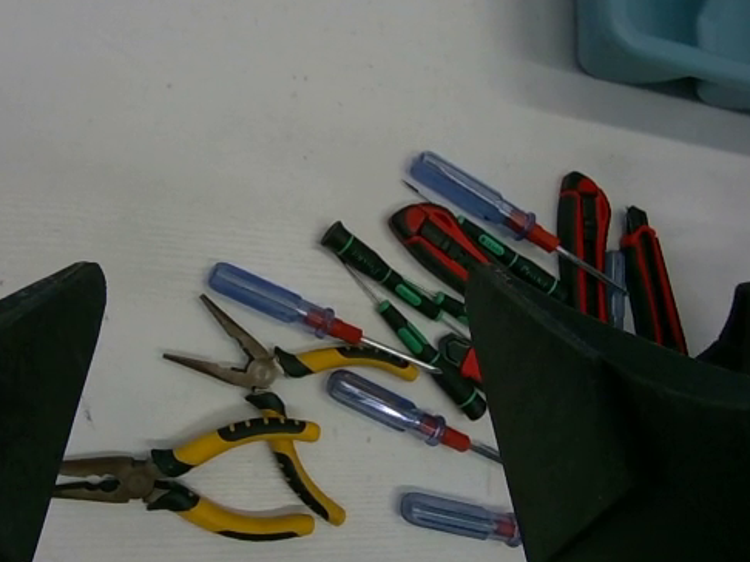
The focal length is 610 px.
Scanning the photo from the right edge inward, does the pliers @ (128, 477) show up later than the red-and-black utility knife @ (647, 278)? yes
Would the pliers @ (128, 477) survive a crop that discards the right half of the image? yes
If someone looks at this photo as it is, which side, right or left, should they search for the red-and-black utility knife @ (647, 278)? right
